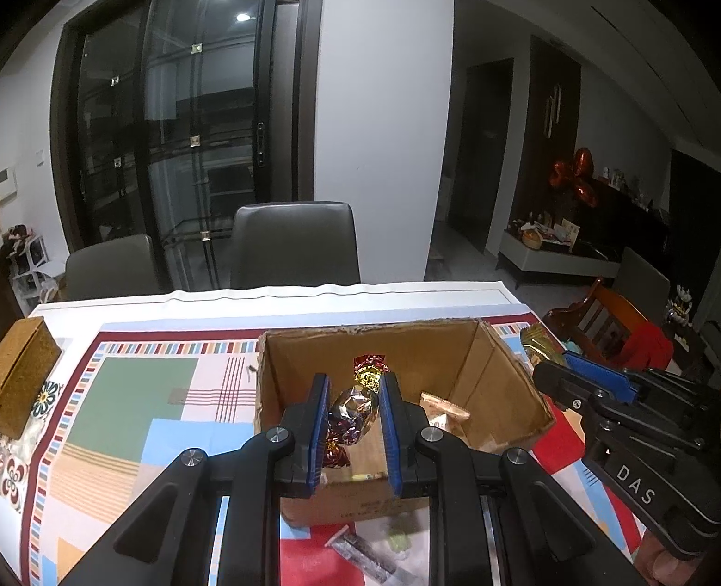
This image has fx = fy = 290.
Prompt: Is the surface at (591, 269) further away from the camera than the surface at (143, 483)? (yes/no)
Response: yes

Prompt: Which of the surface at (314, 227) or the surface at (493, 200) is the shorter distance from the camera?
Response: the surface at (314, 227)

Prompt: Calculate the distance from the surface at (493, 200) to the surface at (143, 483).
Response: 299.2 cm

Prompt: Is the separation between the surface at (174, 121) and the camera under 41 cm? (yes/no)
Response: no

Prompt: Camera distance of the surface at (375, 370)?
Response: 13.3 cm

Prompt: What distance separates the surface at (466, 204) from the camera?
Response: 305.0 cm

